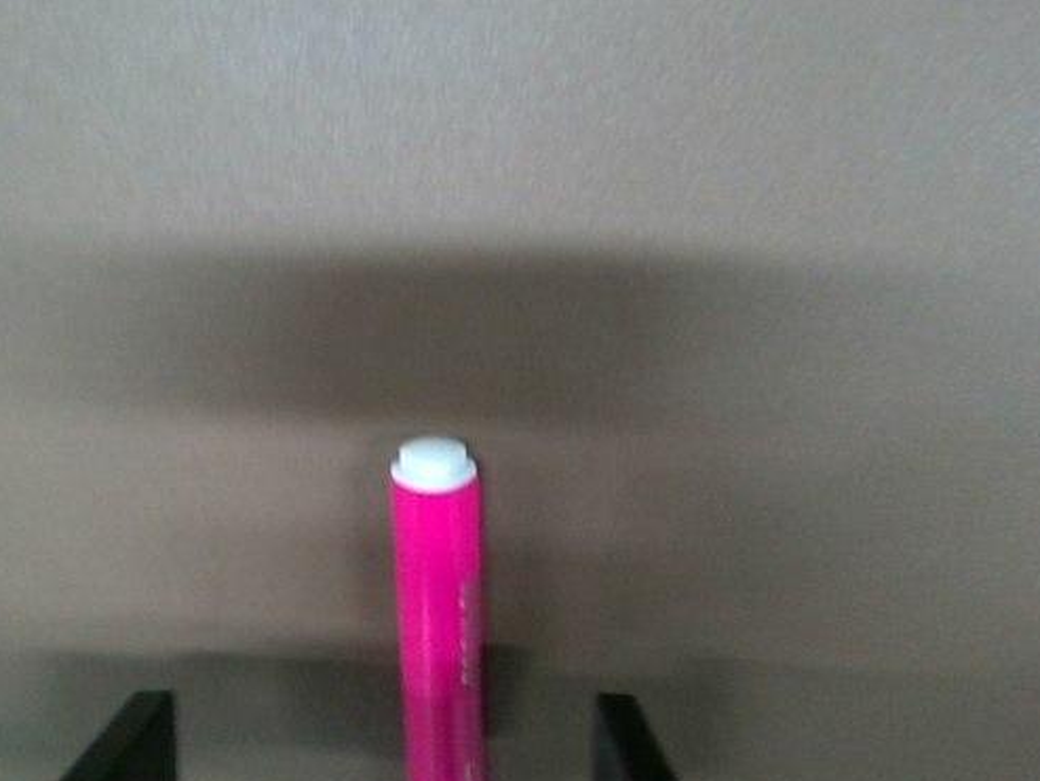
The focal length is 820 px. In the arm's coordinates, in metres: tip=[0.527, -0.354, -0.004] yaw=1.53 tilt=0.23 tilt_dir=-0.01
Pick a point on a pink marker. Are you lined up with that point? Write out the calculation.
Pink marker: pixel (441, 684)
Going straight down, the gripper lands at: (386, 712)
Gap right in the picture ≈ 0.010 m
Gap up in the picture ≈ 0.013 m
Picture right, in the arm's axes = (cos(yaw), sin(yaw)) = (cos(1.53), sin(1.53)) = (0.041, 0.999)
Picture up, in the arm's axes = (-sin(yaw), cos(yaw)) = (-0.999, 0.041)
Move = gap right × picture right + gap up × picture up = 0.010 × (0.041, 0.999) + 0.013 × (-0.999, 0.041) = (-0.013, 0.011) m
Target = tip + move = (0.527, -0.354) + (-0.013, 0.011) = (0.514, -0.343) m
Length of the move = √((-0.013)² + 0.011²) = 0.017 m
Lined up (within 0.02 m)? 0.017 < 0.02, so yes
